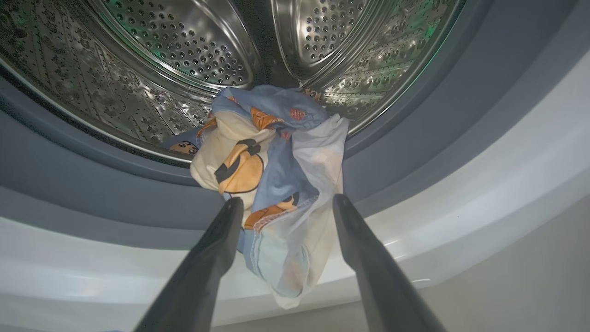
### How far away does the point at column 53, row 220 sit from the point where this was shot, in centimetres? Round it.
12 centimetres.

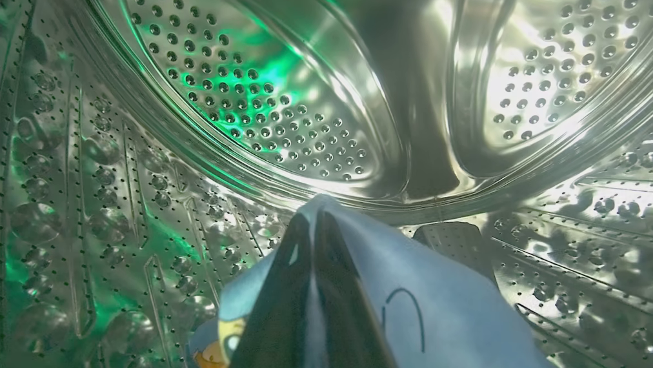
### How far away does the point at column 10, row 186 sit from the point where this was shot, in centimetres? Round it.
19 centimetres.

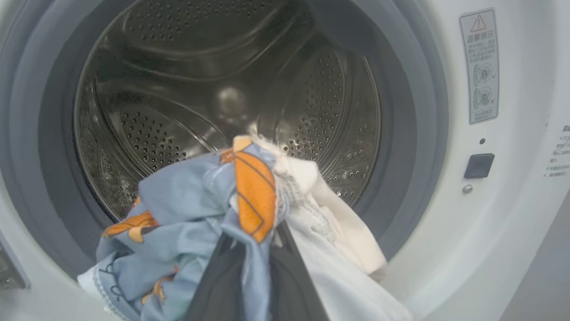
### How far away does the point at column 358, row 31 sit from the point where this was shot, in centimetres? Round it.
19 centimetres.

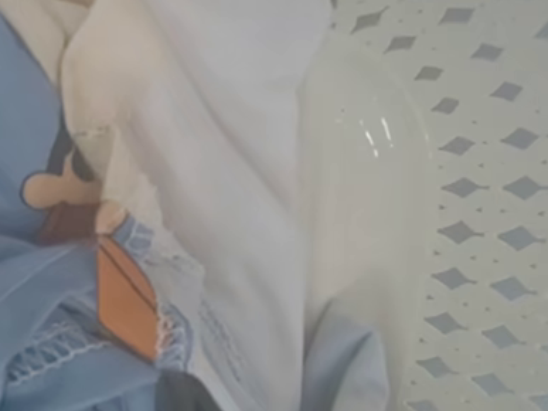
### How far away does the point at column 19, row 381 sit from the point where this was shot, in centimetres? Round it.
12 centimetres.

